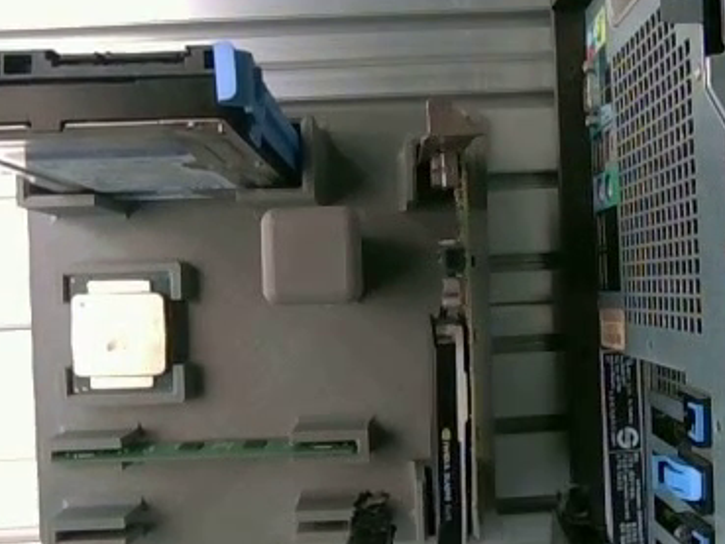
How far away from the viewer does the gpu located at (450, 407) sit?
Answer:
About 11.6 inches from the camera.
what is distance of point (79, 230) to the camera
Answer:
I'd say 15.0 inches.
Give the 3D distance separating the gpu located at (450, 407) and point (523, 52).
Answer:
approx 7.3 inches
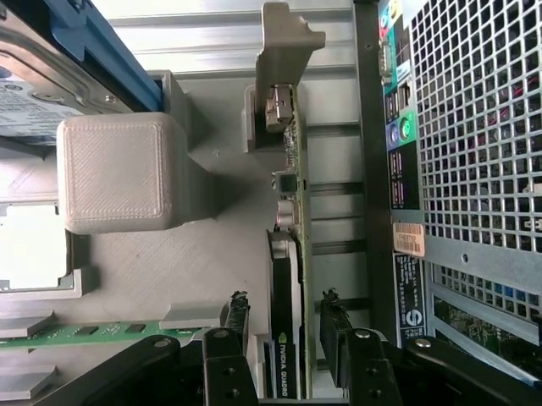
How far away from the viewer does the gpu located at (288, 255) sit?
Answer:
About 5.7 inches from the camera.
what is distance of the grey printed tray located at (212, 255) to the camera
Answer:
I'd say 8.6 inches.
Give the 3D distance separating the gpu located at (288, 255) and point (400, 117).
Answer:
approx 4.3 inches
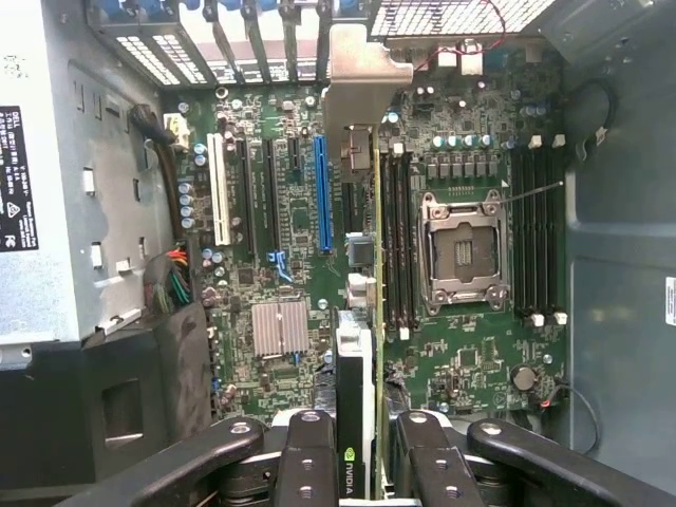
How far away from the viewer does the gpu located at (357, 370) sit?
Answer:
About 4.9 inches from the camera.
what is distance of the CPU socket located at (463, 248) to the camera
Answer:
I'd say 13.8 inches.
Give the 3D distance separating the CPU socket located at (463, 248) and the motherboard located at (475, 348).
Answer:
approx 3.5 inches
